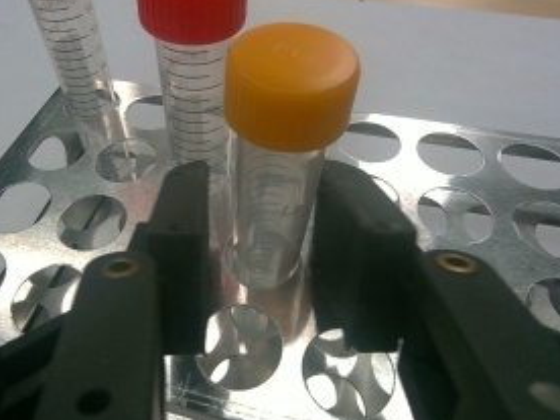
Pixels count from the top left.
i need the depth for the orange-capped tube at [287, 151]
(Unit: cm) Format: JSON

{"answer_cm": 7}

Taking 57 cm as the threshold, is the surface at [132, 15] beyond it from the camera? Format: JSON

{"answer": false}

Guess how far the surface at [402, 228] is from the lens. (Unit: cm) Format: JSON

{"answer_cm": 8}

The metal rack at [502, 203] — depth in cm? Format: JSON

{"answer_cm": 11}

Along the viewing direction, how far away is the surface at [506, 370] in cm? Format: JSON

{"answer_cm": 6}

What is the depth value of the surface at [445, 272] in cm? Format: JSON

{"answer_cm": 7}

Could you work out the distance between the orange-capped tube at [287, 151] and the surface at [485, 33] in cm? Format: JSON

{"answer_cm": 30}

does the surface at [143, 118] sit further than 7 cm away from the lens
Format: JSON

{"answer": true}

